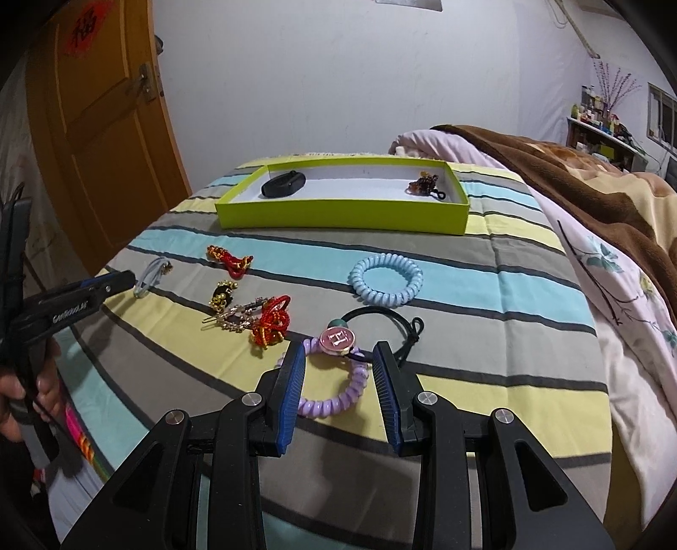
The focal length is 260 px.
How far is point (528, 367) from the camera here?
12.5cm

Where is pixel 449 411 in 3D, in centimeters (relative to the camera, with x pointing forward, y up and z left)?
(6.8, -4.0, -3.5)

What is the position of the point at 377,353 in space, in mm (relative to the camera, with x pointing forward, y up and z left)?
(110, -30, -18)

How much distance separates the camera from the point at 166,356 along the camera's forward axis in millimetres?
161

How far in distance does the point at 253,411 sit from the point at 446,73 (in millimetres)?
1646

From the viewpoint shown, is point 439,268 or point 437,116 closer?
point 439,268

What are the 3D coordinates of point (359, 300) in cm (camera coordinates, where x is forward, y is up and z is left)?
(18.7, -1.2, -1.7)

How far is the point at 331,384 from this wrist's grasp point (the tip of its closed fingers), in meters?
0.02

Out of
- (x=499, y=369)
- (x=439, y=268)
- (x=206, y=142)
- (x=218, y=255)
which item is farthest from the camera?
(x=206, y=142)

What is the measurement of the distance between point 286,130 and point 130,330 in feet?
4.17

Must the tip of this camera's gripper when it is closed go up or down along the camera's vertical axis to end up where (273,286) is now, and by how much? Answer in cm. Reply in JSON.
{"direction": "up", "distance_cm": 3.5}

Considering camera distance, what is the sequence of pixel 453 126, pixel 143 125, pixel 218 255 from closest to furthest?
pixel 218 255 < pixel 453 126 < pixel 143 125

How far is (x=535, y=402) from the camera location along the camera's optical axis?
107 mm

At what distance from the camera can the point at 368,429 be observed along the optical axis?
0.389 feet

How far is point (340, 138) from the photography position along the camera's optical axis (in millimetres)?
1217

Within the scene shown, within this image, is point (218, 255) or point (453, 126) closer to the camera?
point (218, 255)

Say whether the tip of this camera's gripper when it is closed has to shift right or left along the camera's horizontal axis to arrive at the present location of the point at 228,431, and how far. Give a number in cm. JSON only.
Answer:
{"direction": "left", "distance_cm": 3.2}

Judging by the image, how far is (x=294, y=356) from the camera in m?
0.10

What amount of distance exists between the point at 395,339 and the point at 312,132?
131.0 cm

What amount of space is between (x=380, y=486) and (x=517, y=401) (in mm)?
90

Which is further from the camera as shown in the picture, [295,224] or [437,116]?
[437,116]

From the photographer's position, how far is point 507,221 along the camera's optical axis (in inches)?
9.40

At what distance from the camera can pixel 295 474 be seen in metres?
0.10

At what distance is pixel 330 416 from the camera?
0.13m

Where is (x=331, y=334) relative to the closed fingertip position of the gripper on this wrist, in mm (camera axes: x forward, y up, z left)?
(19, 7, 4)

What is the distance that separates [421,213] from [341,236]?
7.9 cm

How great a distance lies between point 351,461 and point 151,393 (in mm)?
141
